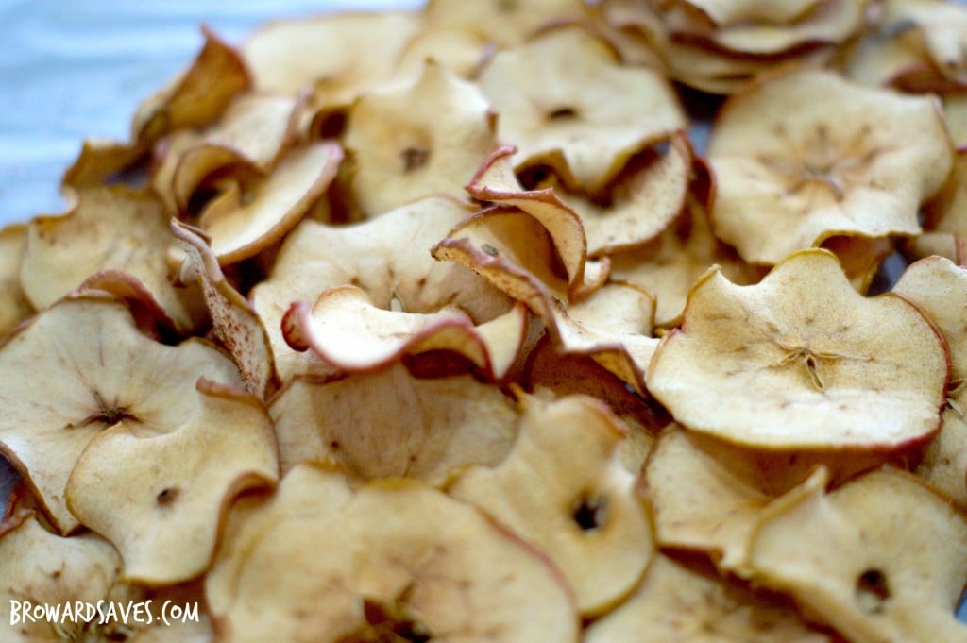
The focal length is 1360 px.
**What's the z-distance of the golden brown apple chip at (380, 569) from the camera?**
Roughly 249 mm from the viewpoint.

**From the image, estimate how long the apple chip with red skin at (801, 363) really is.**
I'd put the apple chip with red skin at (801, 363) at 58 mm.

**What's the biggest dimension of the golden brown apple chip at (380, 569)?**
64 mm end to end.

